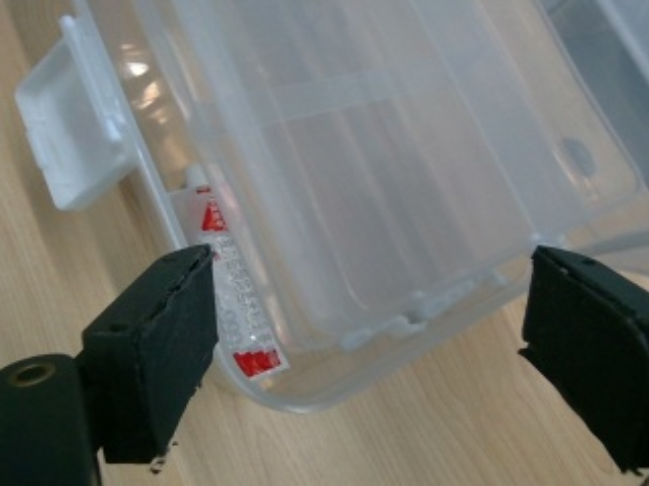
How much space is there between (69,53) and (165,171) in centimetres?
9.4

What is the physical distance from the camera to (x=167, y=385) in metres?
0.075

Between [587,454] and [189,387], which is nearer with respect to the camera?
[189,387]

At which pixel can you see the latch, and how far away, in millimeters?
(71, 142), 207 millimeters

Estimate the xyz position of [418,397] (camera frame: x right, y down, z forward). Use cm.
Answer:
(6.3, 10.3, 29.1)

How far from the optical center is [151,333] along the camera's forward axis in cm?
6.9

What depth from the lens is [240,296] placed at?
26.5 cm

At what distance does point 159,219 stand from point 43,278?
0.355 ft

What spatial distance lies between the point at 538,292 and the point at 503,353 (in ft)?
0.852

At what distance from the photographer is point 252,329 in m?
0.263

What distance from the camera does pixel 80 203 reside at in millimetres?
205

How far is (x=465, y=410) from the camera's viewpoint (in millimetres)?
299

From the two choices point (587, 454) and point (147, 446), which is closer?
point (147, 446)

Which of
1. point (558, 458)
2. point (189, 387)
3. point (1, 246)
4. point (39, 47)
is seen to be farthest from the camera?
point (558, 458)

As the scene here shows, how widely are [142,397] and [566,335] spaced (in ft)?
0.250

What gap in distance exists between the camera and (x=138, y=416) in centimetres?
6.9

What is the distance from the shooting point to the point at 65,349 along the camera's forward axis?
231mm

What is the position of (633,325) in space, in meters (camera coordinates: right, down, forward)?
(0.048, 0.013, 0.067)
